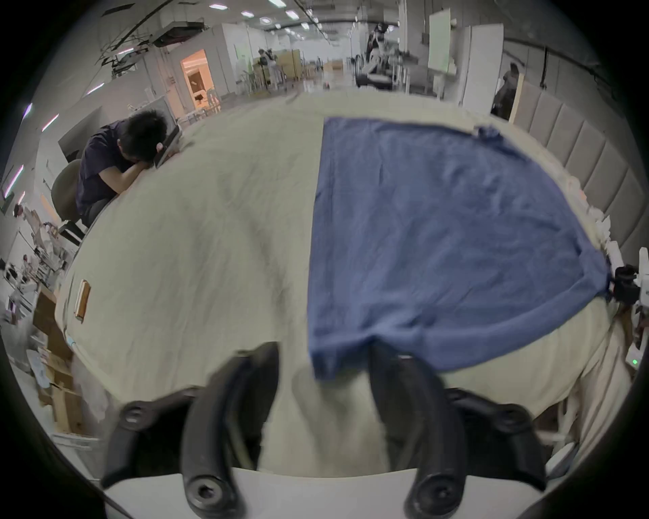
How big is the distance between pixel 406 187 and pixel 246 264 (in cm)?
20.6

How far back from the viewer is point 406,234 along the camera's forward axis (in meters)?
0.179

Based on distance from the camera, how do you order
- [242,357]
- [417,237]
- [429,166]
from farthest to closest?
[429,166], [417,237], [242,357]

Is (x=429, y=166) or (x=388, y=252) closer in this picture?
(x=388, y=252)

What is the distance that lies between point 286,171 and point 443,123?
1.586 ft

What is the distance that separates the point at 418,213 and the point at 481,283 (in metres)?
0.101

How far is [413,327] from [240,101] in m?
5.670

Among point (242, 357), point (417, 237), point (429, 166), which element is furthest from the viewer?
point (429, 166)

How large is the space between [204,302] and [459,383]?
0.231 metres

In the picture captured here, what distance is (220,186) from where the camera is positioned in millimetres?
257

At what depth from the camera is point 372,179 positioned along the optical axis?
0.749ft

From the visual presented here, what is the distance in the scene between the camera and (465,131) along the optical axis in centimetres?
36.2

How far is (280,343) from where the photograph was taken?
13.3cm

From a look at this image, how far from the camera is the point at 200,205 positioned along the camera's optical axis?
9.29 inches

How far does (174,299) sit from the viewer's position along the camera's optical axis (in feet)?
0.516

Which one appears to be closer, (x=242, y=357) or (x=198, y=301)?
(x=242, y=357)

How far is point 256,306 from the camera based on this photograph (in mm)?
150

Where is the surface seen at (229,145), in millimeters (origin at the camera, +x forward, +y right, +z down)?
(359, -220, -267)

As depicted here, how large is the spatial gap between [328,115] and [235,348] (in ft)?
1.725

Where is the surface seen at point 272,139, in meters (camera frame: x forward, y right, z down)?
(0.334, -0.105, -0.247)

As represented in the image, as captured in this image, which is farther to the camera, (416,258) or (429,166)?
(429,166)

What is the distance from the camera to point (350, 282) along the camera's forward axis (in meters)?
0.156

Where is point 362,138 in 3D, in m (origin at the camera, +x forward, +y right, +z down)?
(0.302, 0.069, -0.224)
